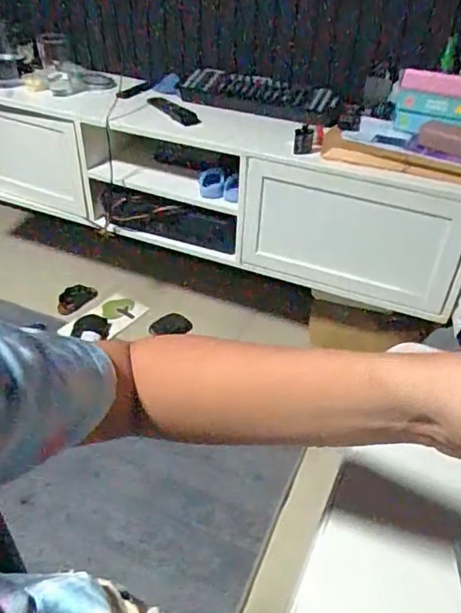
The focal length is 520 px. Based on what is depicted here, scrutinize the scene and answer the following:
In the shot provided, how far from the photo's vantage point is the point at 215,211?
1415mm

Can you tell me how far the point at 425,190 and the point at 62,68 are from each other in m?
1.081

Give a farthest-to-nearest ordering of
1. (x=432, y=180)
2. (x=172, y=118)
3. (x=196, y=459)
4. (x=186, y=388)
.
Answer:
1. (x=172, y=118)
2. (x=196, y=459)
3. (x=432, y=180)
4. (x=186, y=388)

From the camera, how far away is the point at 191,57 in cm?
141.1

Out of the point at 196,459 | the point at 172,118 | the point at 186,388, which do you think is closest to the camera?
the point at 186,388

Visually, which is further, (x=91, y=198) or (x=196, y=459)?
(x=91, y=198)

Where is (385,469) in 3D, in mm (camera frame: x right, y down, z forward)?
(137, 144, 453)

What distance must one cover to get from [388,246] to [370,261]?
0.061 meters

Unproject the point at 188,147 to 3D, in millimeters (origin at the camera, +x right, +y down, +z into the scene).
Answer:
(-108, -413, 1363)

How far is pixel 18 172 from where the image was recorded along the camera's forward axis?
1.618m

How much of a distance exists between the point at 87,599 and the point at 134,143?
1.180 meters

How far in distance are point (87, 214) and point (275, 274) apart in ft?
2.038

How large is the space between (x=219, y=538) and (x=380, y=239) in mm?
792

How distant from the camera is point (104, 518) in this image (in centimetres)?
118.0

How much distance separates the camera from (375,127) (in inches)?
49.91

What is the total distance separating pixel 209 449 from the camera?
4.245ft

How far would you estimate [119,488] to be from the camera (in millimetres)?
1235

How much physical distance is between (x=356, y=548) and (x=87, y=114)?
1.307 metres

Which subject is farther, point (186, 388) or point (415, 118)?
point (415, 118)

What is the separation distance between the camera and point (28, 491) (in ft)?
3.902

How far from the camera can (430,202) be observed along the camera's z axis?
3.828 feet

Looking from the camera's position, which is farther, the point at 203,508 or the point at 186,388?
the point at 203,508

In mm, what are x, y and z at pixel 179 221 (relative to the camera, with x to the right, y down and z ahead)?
(-141, -239, 1473)
